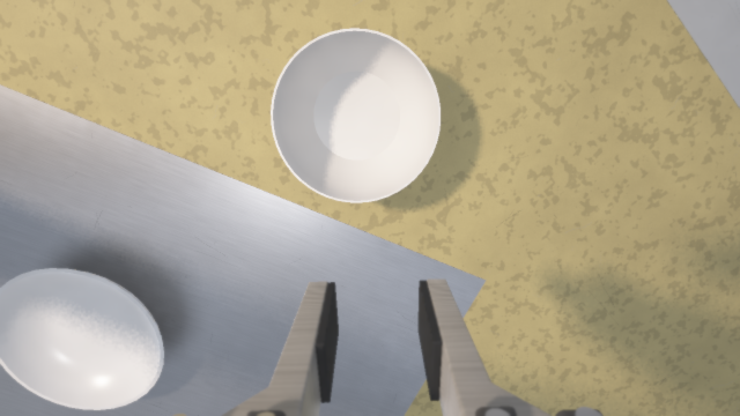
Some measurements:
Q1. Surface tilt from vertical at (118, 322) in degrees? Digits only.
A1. 90

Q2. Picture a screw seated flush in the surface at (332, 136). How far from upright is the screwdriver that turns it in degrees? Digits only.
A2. 0

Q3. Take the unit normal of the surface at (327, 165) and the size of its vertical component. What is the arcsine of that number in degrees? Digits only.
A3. 42

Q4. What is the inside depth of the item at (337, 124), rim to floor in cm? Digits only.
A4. 3.7

